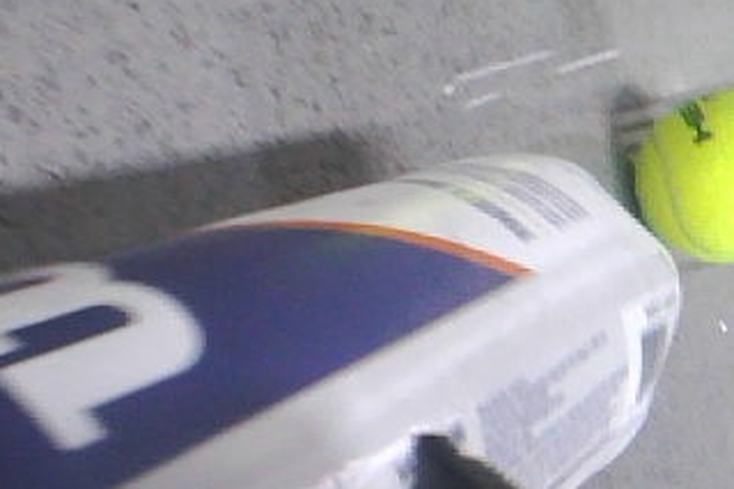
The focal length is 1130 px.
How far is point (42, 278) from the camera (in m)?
0.14
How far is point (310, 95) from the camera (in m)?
0.27
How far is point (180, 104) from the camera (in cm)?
23.0
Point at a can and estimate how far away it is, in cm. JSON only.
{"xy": [134, 460], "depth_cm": 10.4}
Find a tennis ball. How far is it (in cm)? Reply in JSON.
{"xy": [730, 168], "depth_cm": 40.3}
